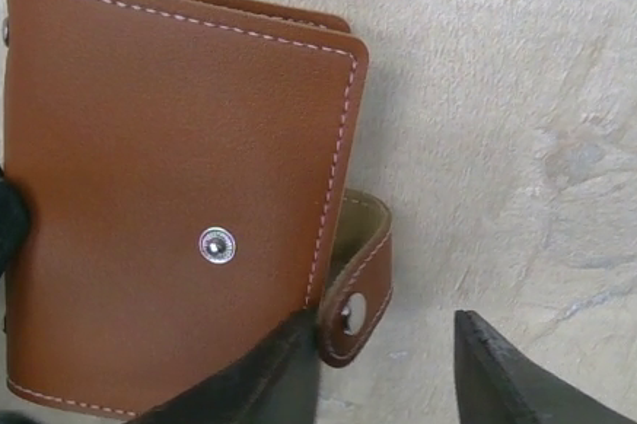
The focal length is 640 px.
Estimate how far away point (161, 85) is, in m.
0.134
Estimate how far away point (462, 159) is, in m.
0.165
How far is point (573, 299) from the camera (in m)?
0.183
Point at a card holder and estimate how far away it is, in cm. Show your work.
Position in the image: (174, 168)
Endpoints: (19, 187), (343, 187)
Size in the image = 343 - 19 = 324 px
True size ≈ 7.4 cm
Distance from the camera = focal length * true size / size in the image = 640 * 7.4 / 324 = 14.6 cm
